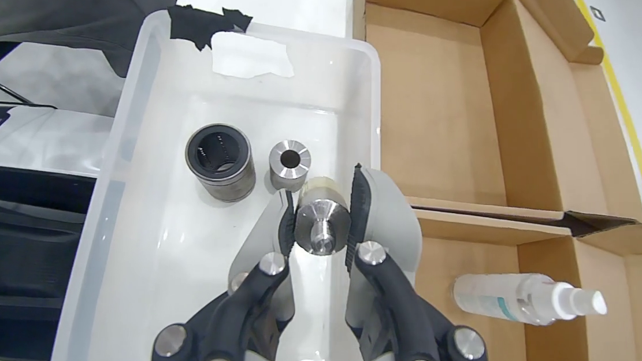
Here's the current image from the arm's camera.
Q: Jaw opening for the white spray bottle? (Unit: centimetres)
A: 4.0cm
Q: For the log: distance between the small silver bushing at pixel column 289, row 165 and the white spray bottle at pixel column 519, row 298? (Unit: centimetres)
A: 22.7cm
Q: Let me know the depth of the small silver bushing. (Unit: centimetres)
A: 26.7cm
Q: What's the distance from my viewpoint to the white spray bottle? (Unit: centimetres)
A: 21.2cm
